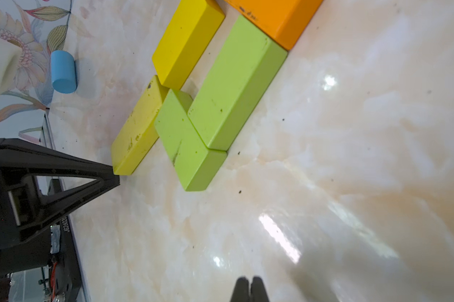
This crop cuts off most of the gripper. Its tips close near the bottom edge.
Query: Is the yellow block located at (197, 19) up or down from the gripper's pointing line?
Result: It's up in the gripper's frame.
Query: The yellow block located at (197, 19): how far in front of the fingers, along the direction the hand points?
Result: 10.3 centimetres forward.
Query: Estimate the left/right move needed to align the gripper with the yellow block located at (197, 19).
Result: About 3.6 centimetres to the left.
